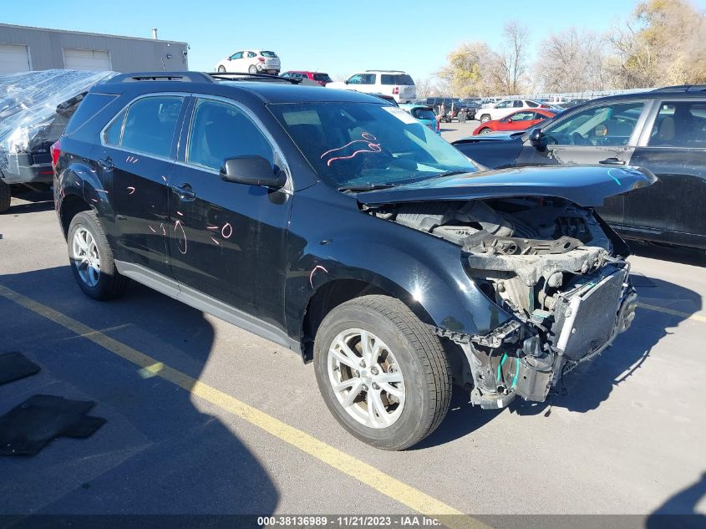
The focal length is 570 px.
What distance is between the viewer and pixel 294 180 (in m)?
3.44

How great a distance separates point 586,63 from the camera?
66.5 metres

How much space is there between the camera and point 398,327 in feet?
9.57

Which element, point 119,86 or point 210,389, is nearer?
point 210,389

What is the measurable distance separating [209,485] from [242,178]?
169 centimetres

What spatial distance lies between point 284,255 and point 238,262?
0.44 m

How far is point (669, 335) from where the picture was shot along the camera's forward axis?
4777 mm

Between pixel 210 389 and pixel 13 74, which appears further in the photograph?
pixel 13 74

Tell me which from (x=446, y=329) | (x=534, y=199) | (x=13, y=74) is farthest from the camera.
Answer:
(x=13, y=74)

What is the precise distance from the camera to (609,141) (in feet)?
21.9

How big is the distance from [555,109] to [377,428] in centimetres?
3421

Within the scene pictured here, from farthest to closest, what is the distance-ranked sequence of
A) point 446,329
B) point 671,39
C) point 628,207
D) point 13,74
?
point 671,39
point 13,74
point 628,207
point 446,329

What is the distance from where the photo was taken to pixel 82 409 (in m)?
3.52

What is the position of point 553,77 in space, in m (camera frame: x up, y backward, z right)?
(23.23, -70.75, 24.89)

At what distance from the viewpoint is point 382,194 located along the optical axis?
124 inches

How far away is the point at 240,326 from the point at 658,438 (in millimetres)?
2707

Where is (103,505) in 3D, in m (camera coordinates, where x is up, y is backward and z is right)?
(-1.16, -2.76, -1.21)

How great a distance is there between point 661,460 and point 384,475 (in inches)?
61.3

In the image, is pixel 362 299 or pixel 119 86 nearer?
pixel 362 299

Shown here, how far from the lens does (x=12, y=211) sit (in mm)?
9711

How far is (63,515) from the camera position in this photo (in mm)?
2691

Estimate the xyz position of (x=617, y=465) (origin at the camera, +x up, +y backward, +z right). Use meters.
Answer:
(-1.11, -3.13, 1.45)

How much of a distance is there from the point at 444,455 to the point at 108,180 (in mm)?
3422
